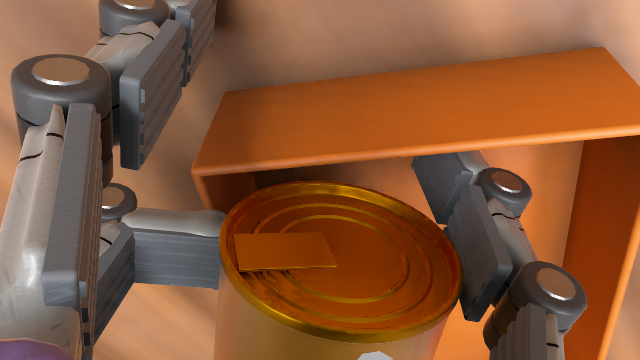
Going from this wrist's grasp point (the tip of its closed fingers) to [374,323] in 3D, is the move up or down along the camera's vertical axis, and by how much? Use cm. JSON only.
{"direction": "down", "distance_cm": 4.1}

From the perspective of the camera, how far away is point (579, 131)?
125mm

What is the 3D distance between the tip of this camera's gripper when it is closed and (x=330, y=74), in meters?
0.029

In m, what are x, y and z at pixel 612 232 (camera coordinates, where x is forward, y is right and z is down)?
(0.156, 0.088, 0.016)

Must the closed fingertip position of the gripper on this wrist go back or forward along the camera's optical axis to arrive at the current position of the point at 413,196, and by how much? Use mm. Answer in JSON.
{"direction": "forward", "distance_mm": 38}

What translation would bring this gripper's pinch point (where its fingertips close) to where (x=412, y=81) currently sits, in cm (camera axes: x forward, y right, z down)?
(0.4, 2.8, -2.0)

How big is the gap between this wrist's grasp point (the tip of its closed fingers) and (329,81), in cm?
2.6

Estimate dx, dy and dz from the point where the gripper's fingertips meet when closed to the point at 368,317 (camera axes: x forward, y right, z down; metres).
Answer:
(-0.040, 0.011, 0.040)

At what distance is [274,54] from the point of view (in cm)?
16.5

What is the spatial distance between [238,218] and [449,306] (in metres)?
0.058

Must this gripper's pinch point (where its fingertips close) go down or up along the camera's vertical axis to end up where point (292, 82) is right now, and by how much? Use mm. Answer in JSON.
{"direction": "up", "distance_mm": 22}

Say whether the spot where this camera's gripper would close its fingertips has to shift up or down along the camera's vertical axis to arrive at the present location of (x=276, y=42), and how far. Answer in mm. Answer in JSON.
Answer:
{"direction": "up", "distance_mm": 33}

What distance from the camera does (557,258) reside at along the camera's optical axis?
0.679 feet

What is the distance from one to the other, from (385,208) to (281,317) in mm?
59

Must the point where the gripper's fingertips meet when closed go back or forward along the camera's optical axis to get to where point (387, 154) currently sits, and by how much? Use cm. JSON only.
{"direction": "back", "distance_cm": 2.2}

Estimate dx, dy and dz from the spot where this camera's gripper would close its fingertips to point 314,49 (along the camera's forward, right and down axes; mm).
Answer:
(9, -1, -31)

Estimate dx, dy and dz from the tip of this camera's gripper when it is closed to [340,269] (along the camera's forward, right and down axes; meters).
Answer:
(-0.026, 0.005, 0.032)

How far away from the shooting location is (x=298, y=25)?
159mm

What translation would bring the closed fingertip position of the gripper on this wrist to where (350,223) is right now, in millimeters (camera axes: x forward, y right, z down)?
(-8, 9, 22)

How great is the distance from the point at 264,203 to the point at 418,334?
0.059 metres
